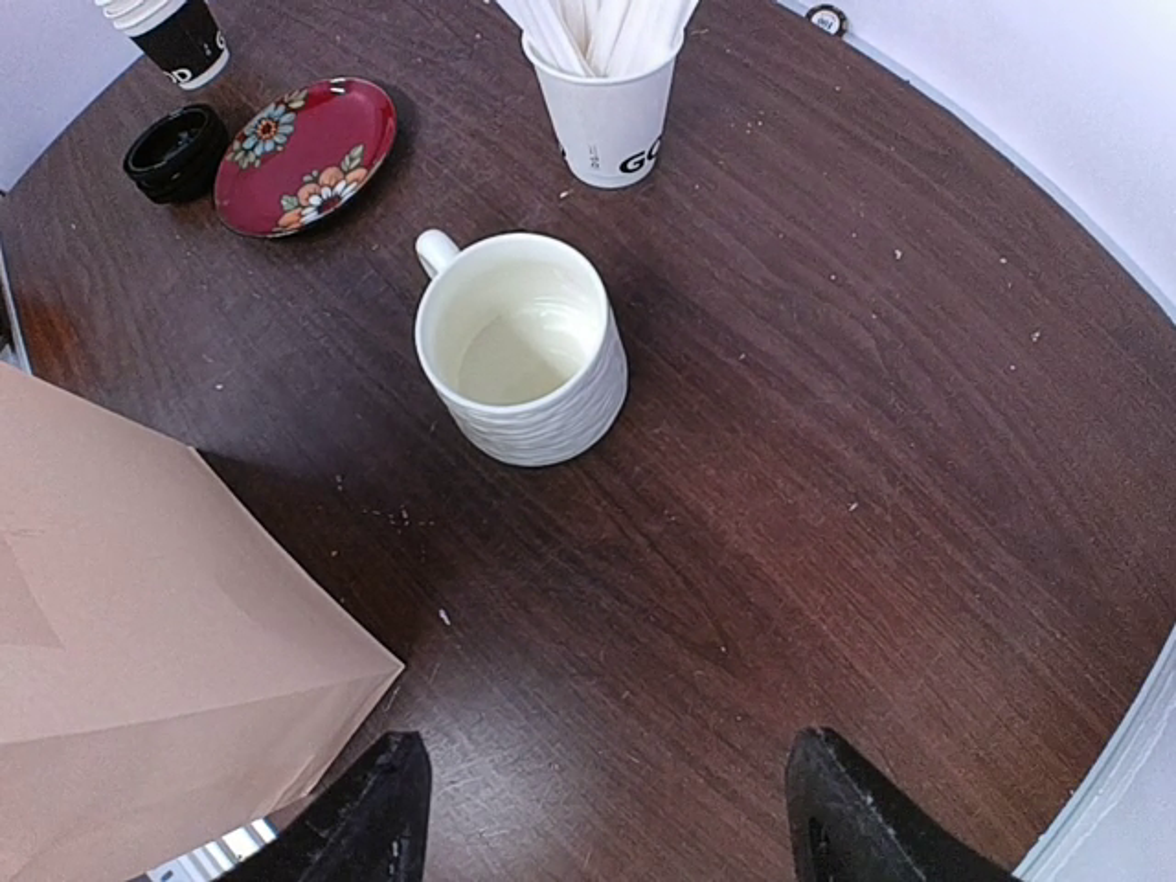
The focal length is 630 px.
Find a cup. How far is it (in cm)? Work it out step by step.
Pixel: (520, 350)
Endpoints: (519, 465), (524, 234)
Span in pixels = √((524 - 519)² + (465 - 234)²) = 231 px
Real span ≈ 11.9 cm
Depth = focal length × real span / span in pixels = 630 × 11.9 / 231 = 32.5 cm
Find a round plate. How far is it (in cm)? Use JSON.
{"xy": [316, 146], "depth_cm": 41.3}
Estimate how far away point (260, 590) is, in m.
0.261
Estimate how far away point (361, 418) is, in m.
0.357
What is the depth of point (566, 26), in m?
0.289
